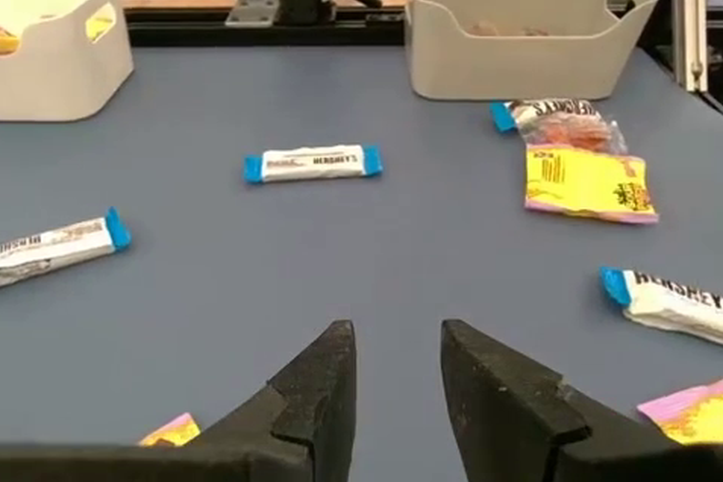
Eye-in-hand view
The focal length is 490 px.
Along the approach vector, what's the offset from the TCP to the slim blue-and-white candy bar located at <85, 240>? 173 millimeters.
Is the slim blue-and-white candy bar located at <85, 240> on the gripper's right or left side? Left.
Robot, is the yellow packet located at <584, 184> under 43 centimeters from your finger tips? Yes.
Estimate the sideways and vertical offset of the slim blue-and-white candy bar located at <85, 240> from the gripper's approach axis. 166 millimeters to the left and 27 millimeters down.
